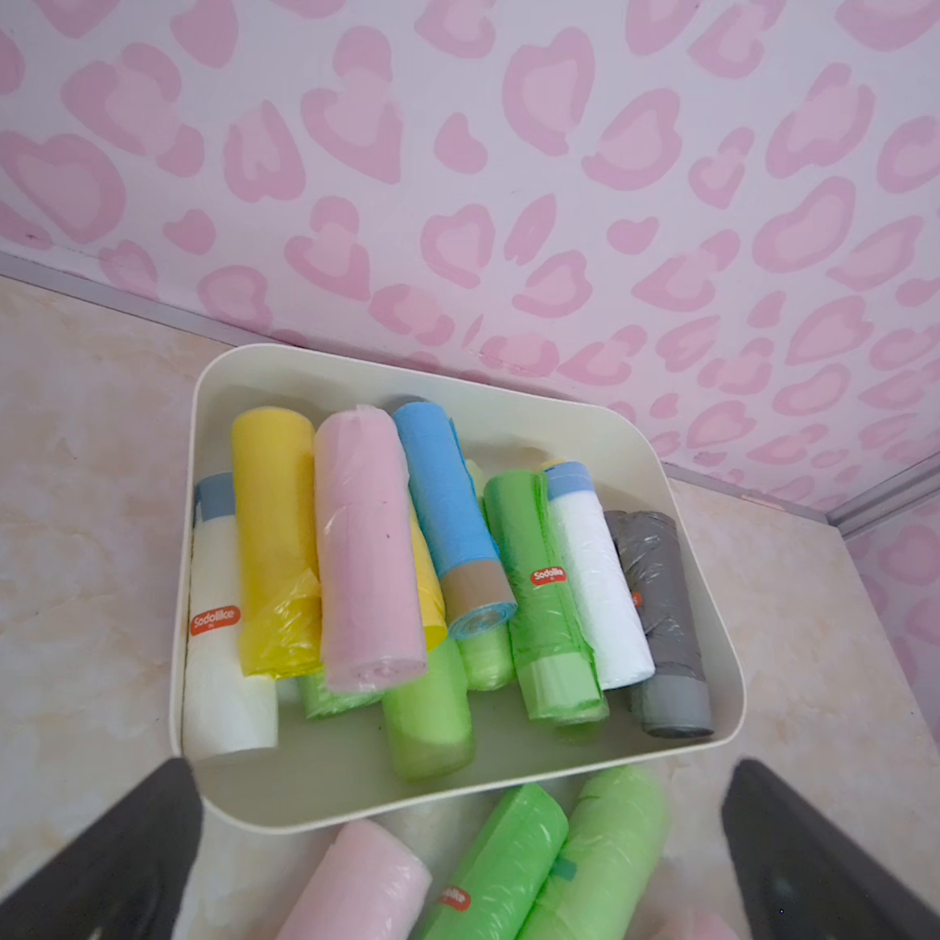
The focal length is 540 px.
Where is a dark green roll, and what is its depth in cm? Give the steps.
Location: (486, 900)
Opposite edges: (458, 867), (530, 909)
Size in the image = sqrt((530 - 458)^2 + (909 - 867)^2) = 83 px
True size: about 4.2 cm
Distance from the camera = focal length * true size / size in the image = 540 * 4.2 / 83 = 27.3 cm
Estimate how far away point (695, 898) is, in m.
0.364
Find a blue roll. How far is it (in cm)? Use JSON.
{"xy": [480, 601], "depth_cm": 30.2}
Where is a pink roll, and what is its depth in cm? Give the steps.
Location: (373, 625)
Opposite edges: (318, 554), (412, 543)
Size in the image = sqrt((412 - 318)^2 + (554 - 543)^2) = 95 px
True size: about 4.4 cm
Distance from the camera = focal length * true size / size in the image = 540 * 4.4 / 95 = 25.0 cm
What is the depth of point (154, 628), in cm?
30.4
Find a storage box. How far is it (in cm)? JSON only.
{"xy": [507, 440], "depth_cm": 46.5}
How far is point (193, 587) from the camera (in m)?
0.291
